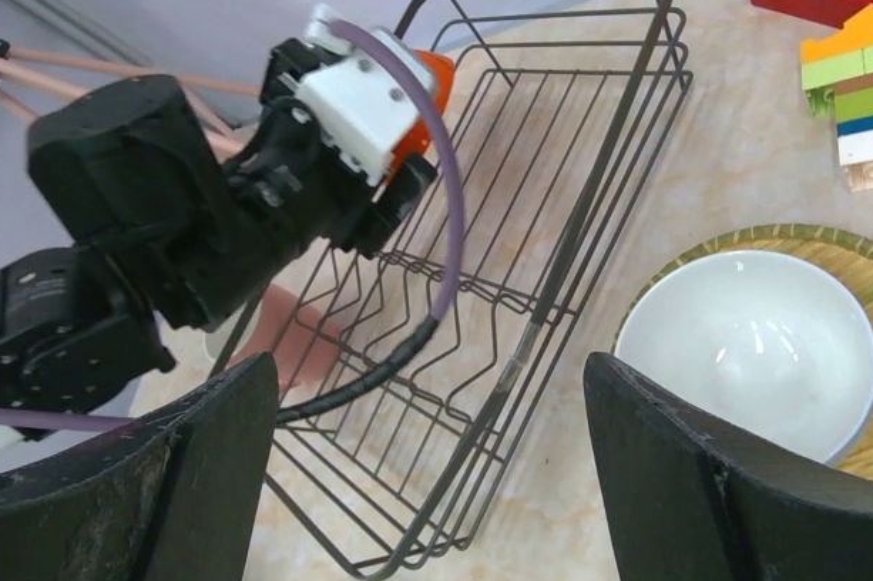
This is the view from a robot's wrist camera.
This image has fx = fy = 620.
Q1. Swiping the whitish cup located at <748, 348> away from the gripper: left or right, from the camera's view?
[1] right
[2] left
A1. 1

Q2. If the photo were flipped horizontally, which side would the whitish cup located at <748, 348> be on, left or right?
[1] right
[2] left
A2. 2

